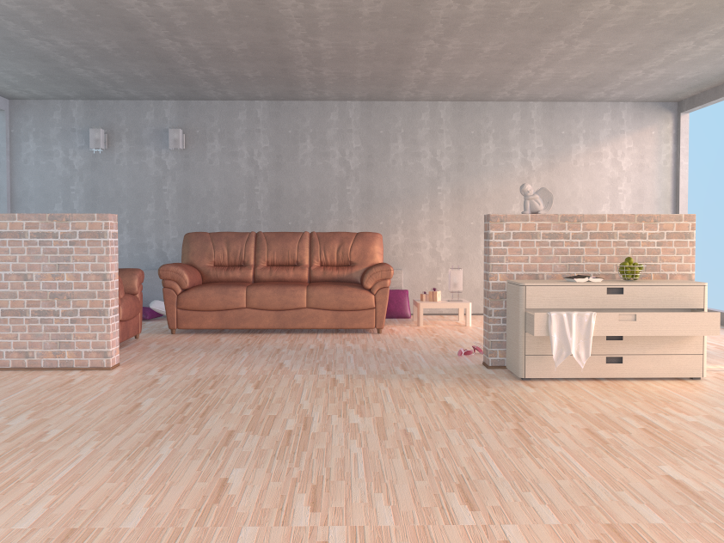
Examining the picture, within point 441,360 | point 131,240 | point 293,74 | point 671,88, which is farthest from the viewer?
point 131,240

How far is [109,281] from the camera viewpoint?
5123mm

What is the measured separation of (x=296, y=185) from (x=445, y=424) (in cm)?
551

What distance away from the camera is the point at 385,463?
3018mm

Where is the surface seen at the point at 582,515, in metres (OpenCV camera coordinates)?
(0.71, 0.78, 2.46)

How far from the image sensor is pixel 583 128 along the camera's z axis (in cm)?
882

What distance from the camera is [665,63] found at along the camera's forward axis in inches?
270

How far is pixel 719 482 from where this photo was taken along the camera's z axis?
2791 millimetres

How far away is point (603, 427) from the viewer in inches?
142

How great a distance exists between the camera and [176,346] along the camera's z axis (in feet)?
20.6

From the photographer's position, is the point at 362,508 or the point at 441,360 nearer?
the point at 362,508

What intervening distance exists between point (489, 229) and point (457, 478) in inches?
103

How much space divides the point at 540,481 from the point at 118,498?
1497mm

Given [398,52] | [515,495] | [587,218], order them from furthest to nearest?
1. [398,52]
2. [587,218]
3. [515,495]

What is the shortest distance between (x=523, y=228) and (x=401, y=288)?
357cm

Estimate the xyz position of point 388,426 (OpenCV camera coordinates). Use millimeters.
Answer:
(124, 733, 3610)

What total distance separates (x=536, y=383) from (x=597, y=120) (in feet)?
16.6

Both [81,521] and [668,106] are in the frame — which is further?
[668,106]

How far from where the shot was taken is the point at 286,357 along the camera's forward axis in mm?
5686

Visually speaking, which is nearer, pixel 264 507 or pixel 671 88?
pixel 264 507

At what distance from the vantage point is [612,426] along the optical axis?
11.9 feet

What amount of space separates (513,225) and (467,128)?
3.85m

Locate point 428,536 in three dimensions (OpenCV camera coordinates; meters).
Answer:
(0.20, 0.79, 2.28)
